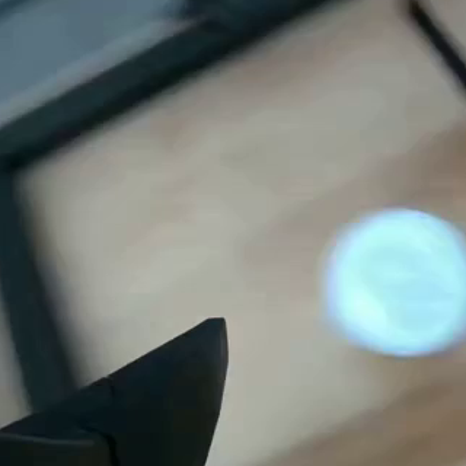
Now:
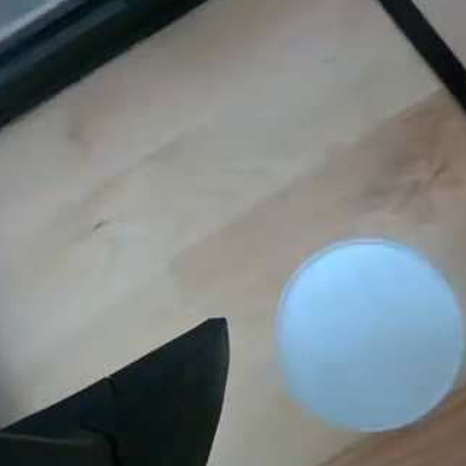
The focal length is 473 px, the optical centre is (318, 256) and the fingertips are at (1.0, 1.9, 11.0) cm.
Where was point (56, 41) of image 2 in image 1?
[158, 55]
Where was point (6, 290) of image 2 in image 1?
[100, 256]
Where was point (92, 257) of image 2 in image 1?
[172, 232]
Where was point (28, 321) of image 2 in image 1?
[115, 282]
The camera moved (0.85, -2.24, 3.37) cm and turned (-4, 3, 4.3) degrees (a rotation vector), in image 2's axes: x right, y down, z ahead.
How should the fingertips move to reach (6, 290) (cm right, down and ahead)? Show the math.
Match in image 1: (100, 256)
Lens distortion: small
Corrected for the turn = (100, 256) rotated by (4, -3, -4.3) degrees = (68, 240)
Disparity in x = 68 - 6 = 62 px
Pixels from centre = 68 - 318 = -250 px
Depth = (focal length · move right - pixels from centre · move ahead) / disparity = (473 · 0.85 - (-250) · 3.37) / 62 = (402.05 - (-842.5)) / 62 = 1244.55 / 62 = 20.1 cm
Right of the camera = (x - centre x) · depth / focal length = (6 - 318) · 20.1 / 473 = -13.3 cm
Down from the camera = (y - centre y) · depth / focal length = (290 - 256) · 20.1 / 473 = 1.4 cm
Offset = (right, down, depth) - fingertips = (-13.3, 1.4, 20.1) - (1.0, 1.9, 11.0) = (-14.3, -0.5, 9.1) cm
Would the fingertips close on that exact spot? no
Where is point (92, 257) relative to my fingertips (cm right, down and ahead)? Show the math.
Match in image 1: (172, 232)
Lens distortion: small
Corrected for the turn = (172, 232) rotated by (4, -3, -4.3) degrees = (141, 210)
Disparity in x = 141 - 92 = 49 px
Pixels from centre = 141 - 318 = -177 px
Depth = (focal length · move right - pixels from centre · move ahead) / disparity = (473 · 0.85 - (-177) · 3.37) / 49 = (402.05 - (-596.49)) / 49 = 998.54 / 49 = 20.4 cm
Right of the camera = (x - centre x) · depth / focal length = (92 - 318) · 20.4 / 473 = -9.7 cm
Down from the camera = (y - centre y) · depth / focal length = (257 - 256) · 20.4 / 473 = 0.0 cm
Offset = (right, down, depth) - fingertips = (-9.7, 0.0, 20.4) - (1.0, 1.9, 11.0) = (-10.7, -1.9, 9.4) cm
Would the fingertips close on that exact spot? no
